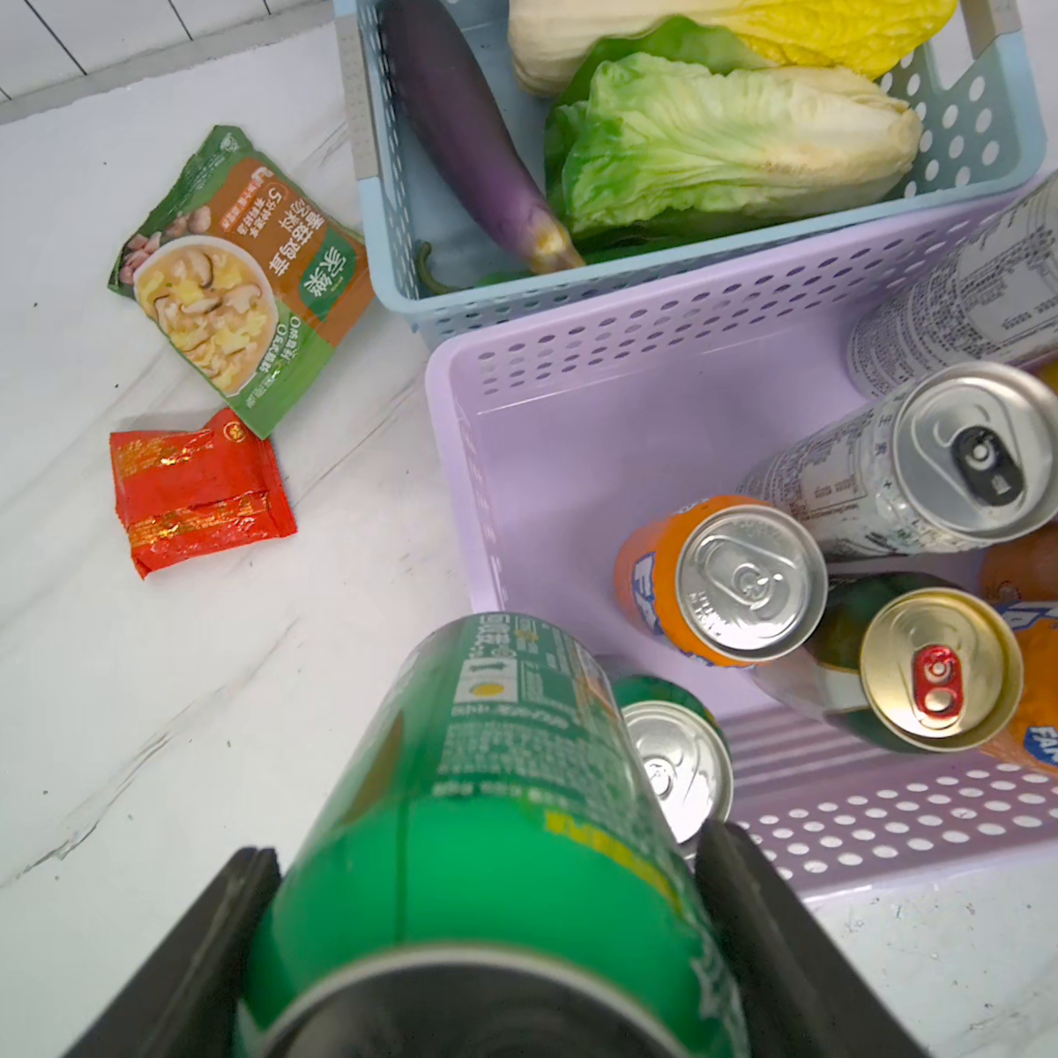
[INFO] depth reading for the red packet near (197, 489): 34 centimeters
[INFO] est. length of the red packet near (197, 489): 9 centimeters
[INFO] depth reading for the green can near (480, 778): 7 centimeters
